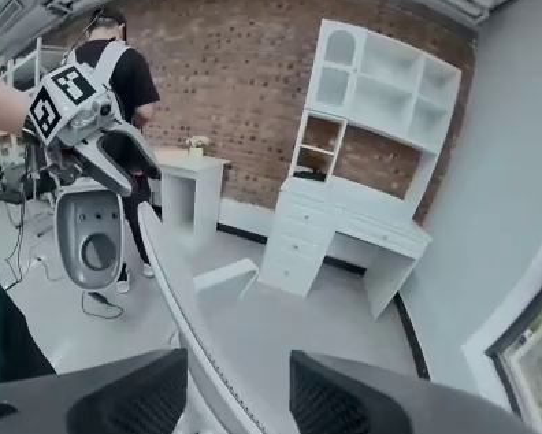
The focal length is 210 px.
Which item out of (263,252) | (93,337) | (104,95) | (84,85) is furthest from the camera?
(263,252)

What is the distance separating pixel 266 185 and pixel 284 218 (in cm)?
70.1

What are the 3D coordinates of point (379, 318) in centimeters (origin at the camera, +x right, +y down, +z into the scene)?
(92.2, 79.2, 149.0)

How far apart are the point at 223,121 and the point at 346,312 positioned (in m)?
1.933

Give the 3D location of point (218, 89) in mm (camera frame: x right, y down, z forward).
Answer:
(-433, -1155, 1697)

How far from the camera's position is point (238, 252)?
6.037ft

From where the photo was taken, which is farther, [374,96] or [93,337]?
[374,96]

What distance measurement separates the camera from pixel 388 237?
1222 millimetres

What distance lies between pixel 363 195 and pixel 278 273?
0.917m

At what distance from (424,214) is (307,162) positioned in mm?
1192

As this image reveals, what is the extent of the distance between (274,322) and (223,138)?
161.0cm

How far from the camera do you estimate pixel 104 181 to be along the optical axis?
0.703 ft

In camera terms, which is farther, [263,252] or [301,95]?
[263,252]

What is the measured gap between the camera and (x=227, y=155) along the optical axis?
1896 millimetres

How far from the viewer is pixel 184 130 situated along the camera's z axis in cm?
187.1

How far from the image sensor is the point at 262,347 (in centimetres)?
103.0

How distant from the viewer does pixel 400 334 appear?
1361 mm

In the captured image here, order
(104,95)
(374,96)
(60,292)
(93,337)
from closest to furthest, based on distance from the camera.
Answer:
(104,95) < (93,337) < (60,292) < (374,96)

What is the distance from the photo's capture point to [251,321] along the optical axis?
1.178m

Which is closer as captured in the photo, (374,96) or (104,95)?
(104,95)

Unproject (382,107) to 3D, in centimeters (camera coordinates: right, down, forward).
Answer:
(86.4, -85.2, 146.8)

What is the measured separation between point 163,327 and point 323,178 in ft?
5.093

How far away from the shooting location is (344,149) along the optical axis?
1.725 metres
